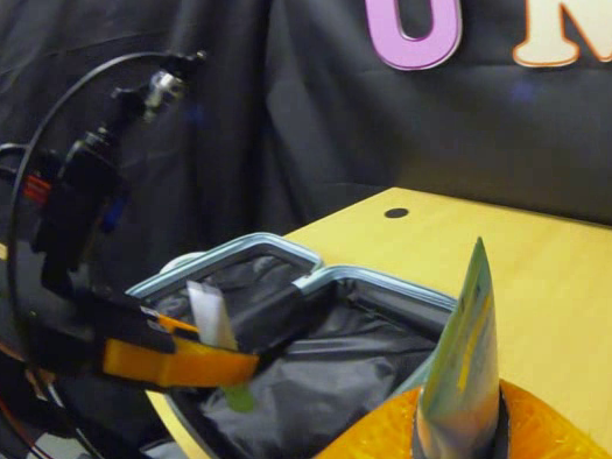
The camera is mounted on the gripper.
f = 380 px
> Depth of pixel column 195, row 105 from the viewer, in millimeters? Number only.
977
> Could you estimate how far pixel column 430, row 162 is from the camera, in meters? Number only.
0.809
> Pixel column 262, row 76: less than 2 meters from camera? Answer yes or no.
yes
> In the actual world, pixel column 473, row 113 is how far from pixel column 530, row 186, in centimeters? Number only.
21.2
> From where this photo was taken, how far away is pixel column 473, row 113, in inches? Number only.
26.3
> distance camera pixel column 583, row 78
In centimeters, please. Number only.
46.5
